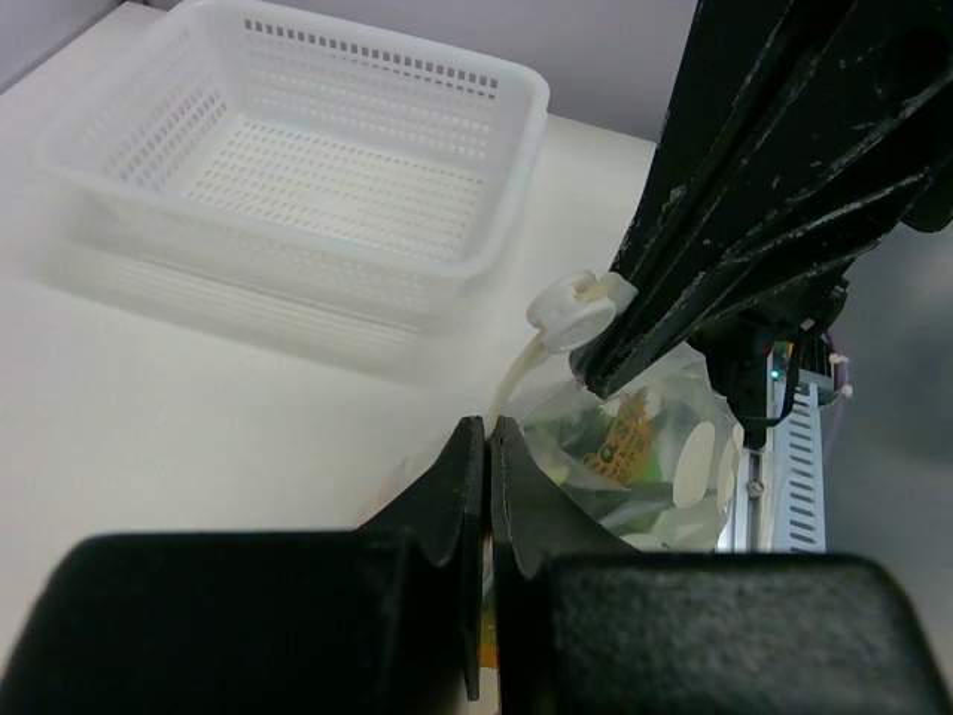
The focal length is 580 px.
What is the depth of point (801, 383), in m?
0.49
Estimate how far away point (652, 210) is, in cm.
11.1
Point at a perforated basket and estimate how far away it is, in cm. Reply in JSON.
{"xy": [292, 152], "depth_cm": 58.1}
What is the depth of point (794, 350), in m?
0.49
